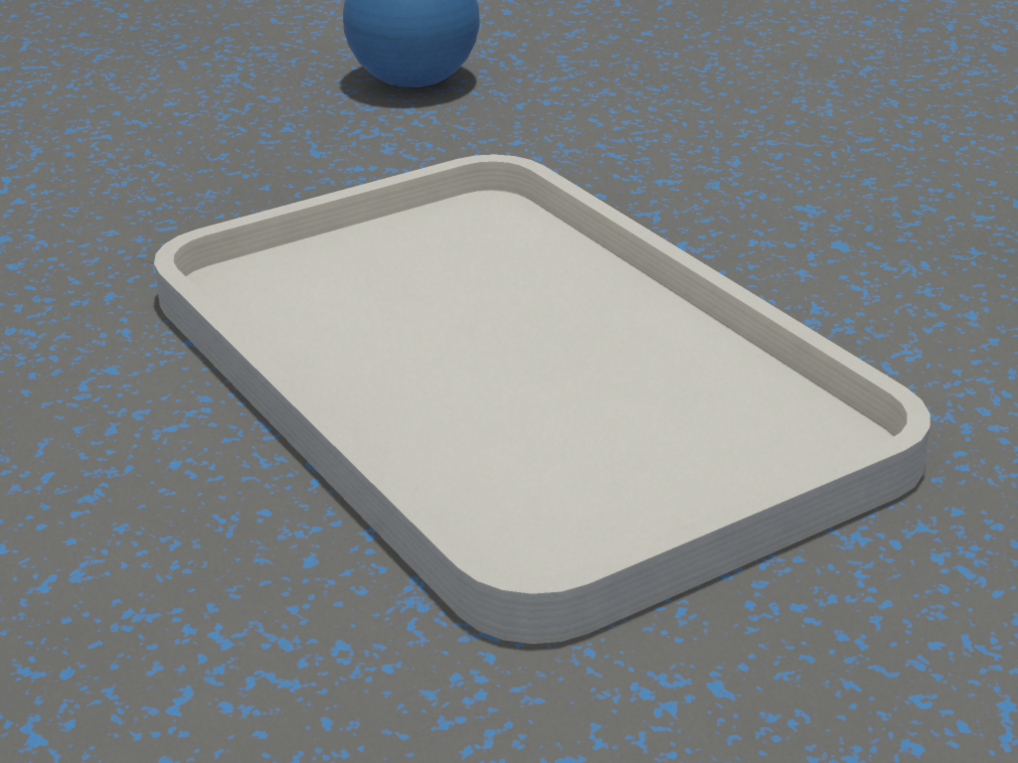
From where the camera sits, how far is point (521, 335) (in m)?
0.394

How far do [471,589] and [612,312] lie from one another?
11.7 cm

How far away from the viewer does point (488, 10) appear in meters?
0.597

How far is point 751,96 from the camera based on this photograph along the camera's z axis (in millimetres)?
526

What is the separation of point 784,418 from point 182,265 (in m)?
0.156

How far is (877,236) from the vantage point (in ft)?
1.450

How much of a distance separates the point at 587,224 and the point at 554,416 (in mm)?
88

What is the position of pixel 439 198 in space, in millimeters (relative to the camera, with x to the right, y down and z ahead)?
(-19, -50, 456)

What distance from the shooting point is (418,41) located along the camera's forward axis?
509mm

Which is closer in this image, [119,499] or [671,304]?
[119,499]

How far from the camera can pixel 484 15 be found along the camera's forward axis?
0.593 metres

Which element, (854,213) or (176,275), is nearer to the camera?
(176,275)

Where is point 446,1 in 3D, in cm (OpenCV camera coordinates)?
(-1.9, -11.5, 51.0)

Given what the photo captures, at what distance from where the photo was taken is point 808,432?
357 millimetres

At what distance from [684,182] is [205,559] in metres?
0.203

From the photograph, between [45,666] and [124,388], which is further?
[124,388]

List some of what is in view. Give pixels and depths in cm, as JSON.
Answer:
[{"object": "tray", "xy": [537, 390], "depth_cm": 37.3}]

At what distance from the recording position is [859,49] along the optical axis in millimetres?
560
